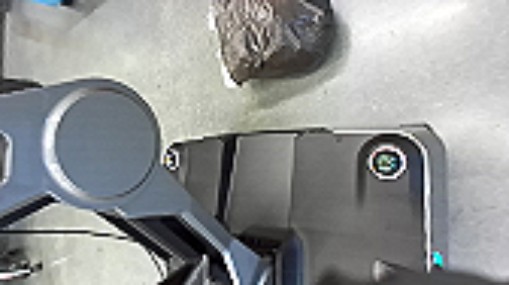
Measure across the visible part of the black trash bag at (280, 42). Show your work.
Physical size ~ 28.2 cm
Edge pixels: (222, 42), (328, 42)
Size in pixels = 328 - 222 = 106 px
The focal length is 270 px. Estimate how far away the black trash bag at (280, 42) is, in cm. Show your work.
Distance from the camera = focal length * physical size / size in pixels = 270 * 28.2 / 106 = 71.8 cm
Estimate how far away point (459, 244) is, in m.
0.592
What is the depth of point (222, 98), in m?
1.015
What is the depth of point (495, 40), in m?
0.585
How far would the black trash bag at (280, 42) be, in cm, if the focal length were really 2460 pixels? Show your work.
Distance from the camera = focal length * physical size / size in pixels = 2460 * 28.2 / 106 = 654.5 cm
